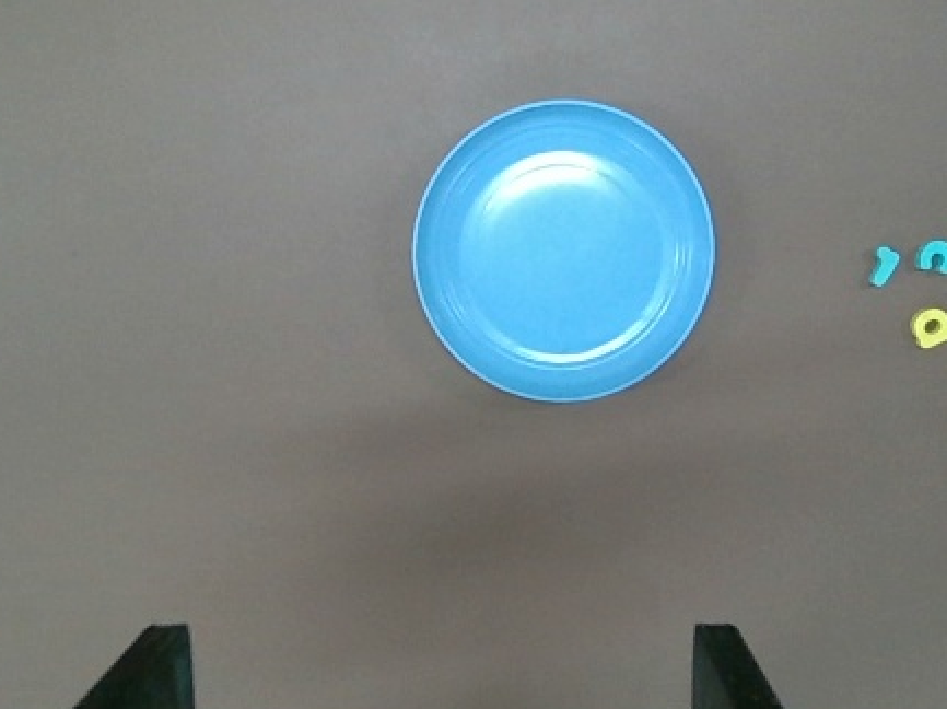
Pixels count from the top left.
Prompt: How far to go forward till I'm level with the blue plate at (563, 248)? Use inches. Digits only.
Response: 16.3

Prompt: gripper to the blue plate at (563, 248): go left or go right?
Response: right

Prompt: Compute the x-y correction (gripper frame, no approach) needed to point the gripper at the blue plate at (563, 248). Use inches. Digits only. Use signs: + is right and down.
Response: [2.1, -3.0]

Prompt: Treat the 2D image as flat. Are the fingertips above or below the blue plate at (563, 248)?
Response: below

